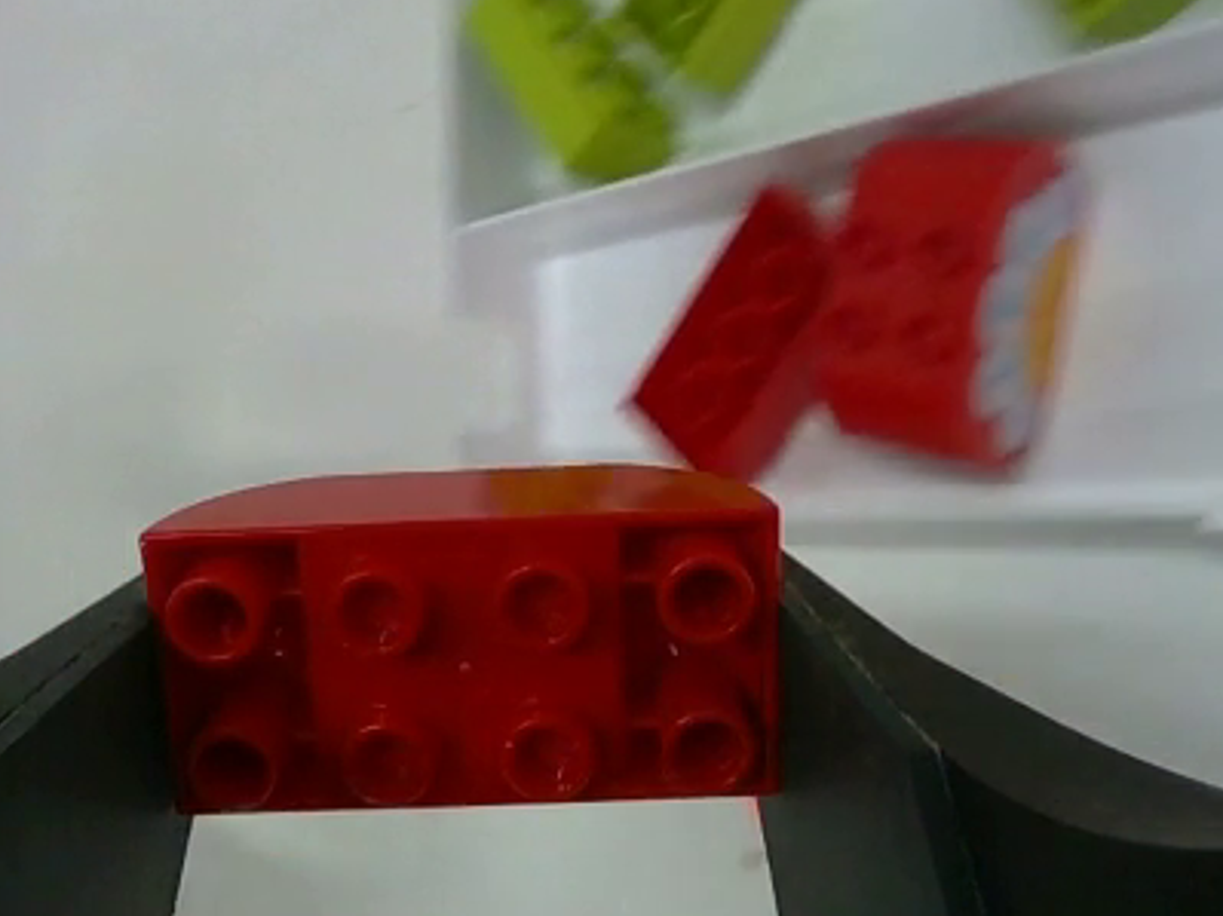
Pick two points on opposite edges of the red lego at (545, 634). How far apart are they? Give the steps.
Actual size ≈ 6.0 cm
Endpoints: (167, 649), (776, 626)
Apparent size = √((776 − 167)² + (649 − 626)²) = 609 px
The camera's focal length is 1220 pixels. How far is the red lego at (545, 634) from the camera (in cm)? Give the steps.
Distance = focal length × actual size ÷ apparent size = 1220 × 6.0 ÷ 609 = 12.0 cm
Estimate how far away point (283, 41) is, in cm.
42.4
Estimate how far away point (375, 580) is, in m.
0.118
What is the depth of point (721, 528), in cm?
11.9
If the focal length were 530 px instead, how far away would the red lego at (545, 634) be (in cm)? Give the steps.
Distance = focal length × actual size ÷ apparent size = 530 × 6.0 ÷ 609 = 5.2 cm
